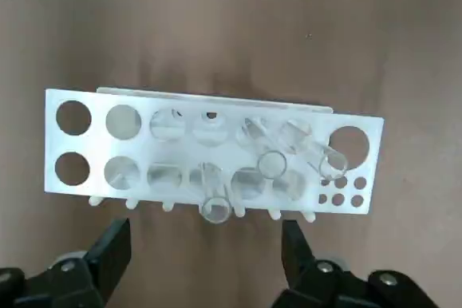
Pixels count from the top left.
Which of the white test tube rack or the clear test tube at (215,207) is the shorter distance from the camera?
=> the clear test tube
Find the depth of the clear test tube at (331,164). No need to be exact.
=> 18cm
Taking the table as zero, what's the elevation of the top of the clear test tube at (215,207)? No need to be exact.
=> 15cm
